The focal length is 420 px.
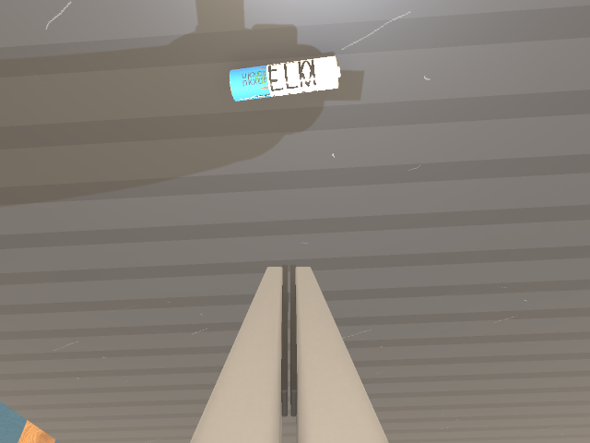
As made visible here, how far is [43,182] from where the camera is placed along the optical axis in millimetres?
251

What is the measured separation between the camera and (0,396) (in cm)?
47.5

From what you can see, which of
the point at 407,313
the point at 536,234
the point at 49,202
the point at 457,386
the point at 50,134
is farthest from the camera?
the point at 457,386

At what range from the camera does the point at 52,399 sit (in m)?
0.482

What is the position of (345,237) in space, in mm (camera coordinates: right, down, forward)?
(35, 11, 288)

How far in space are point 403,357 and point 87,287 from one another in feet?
0.971

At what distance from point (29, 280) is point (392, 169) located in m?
0.281

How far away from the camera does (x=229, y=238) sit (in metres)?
0.288

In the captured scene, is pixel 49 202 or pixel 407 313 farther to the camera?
pixel 407 313

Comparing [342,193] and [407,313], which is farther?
[407,313]

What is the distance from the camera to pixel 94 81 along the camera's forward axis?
0.675 feet

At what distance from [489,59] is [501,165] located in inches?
2.74

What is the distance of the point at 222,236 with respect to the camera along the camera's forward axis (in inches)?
11.29

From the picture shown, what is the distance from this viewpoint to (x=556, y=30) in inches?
7.47

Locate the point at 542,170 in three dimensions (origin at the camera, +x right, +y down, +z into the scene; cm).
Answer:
(14.6, -3.0, 24.7)

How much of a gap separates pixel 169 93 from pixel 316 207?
11.1 centimetres

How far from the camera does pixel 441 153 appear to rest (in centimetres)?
23.8
